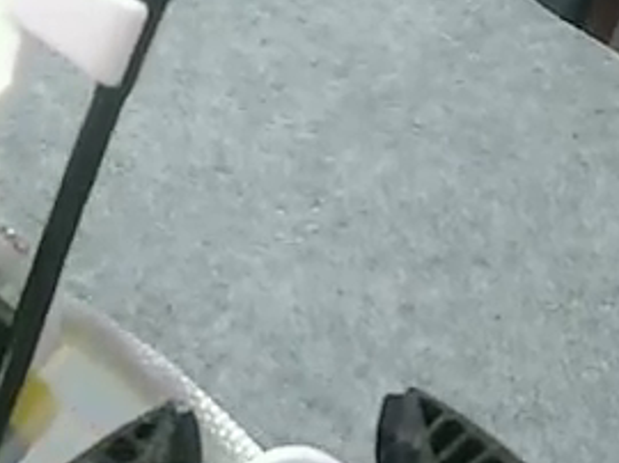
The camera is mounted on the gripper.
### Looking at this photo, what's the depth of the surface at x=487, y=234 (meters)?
0.453 meters

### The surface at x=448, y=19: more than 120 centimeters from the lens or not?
no

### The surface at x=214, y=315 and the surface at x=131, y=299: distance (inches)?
1.3 inches

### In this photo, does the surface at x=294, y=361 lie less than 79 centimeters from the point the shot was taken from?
yes

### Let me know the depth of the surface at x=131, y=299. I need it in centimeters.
40.5 centimeters

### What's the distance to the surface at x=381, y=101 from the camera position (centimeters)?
49.6 centimeters

